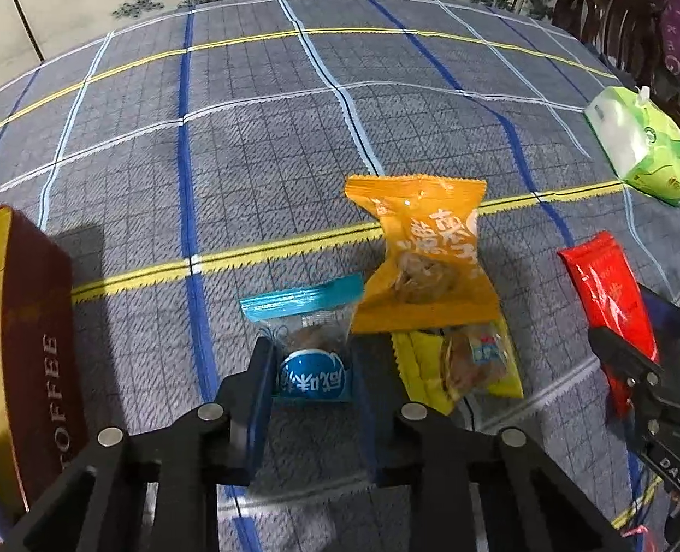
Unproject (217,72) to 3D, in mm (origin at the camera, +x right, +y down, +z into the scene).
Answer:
(-90, -153, 207)

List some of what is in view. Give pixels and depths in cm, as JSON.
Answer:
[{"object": "small blue snack packet", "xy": [300, 300], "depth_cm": 11.8}, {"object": "yellow packet", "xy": [468, 367], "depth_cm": 11.9}, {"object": "orange packet", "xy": [423, 263], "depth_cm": 12.8}]

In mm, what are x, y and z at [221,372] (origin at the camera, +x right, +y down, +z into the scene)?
(-48, 40, 128)

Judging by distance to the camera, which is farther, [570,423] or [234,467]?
[570,423]

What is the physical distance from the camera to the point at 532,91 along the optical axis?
9.75 inches

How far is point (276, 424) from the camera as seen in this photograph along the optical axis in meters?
0.122

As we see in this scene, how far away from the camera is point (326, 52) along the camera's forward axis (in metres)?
0.229

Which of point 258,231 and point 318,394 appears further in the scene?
point 258,231

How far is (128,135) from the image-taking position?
176mm

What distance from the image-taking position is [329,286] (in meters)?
0.120

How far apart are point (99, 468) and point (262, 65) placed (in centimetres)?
26.1

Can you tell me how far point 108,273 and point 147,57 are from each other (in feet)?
0.716

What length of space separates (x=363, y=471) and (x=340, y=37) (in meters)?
0.314

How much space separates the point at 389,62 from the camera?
0.231 metres

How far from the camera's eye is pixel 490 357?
12.2 cm

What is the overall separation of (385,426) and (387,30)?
32.9 centimetres

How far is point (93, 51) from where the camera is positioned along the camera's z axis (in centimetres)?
22.7

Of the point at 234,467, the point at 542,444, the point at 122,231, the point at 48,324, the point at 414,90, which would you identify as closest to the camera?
the point at 234,467
